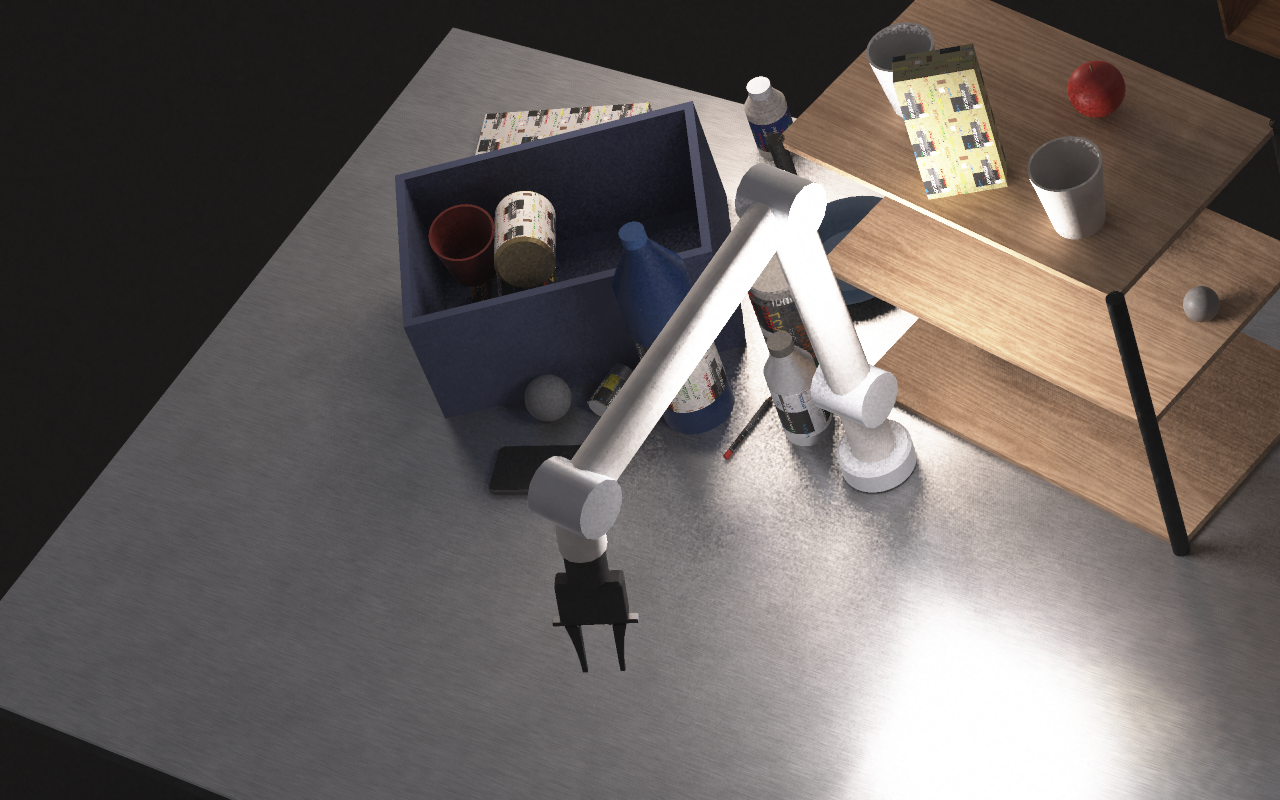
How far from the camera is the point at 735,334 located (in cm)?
499.9

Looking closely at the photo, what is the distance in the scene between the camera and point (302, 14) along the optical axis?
22.803ft

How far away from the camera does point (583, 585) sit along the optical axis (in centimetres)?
441.8

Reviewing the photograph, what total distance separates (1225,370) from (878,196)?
0.554 m

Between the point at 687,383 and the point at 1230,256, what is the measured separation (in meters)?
0.670

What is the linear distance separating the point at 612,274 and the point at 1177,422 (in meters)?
0.688

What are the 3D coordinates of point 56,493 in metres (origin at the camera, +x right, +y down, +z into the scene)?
(-0.893, 0.143, 6.368)

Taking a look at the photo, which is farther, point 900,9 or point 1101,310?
point 900,9

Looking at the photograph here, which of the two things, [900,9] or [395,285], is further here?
[900,9]

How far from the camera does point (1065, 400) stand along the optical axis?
4814 mm

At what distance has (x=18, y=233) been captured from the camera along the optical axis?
6779 mm

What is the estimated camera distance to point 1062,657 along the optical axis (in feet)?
15.041

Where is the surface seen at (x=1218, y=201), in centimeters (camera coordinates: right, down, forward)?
(85.3, -29.3, 613.2)

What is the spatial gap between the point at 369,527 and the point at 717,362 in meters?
0.467

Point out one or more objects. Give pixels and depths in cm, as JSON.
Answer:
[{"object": "bottle", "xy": [795, 391], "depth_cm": 481.3}, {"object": "ball", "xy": [548, 397], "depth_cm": 497.7}]

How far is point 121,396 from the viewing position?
6469 millimetres

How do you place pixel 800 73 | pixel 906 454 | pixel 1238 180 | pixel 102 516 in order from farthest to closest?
1. pixel 800 73
2. pixel 1238 180
3. pixel 102 516
4. pixel 906 454

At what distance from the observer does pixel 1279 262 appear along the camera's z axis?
4.585m
